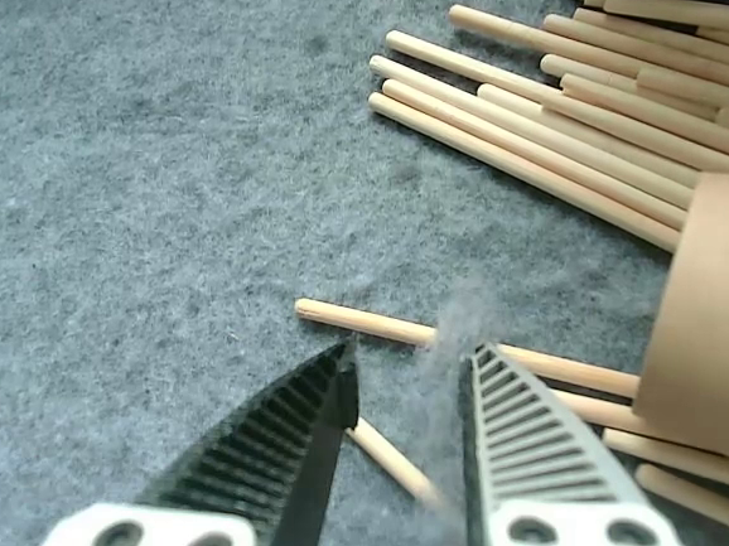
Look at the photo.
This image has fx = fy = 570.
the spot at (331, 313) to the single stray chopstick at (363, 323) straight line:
1.0 centimeters
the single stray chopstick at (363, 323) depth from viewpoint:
16.2 centimeters
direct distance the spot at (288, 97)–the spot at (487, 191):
7.7 centimeters
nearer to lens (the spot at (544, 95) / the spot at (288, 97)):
The spot at (544, 95)
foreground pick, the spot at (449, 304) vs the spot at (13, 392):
The spot at (449, 304)
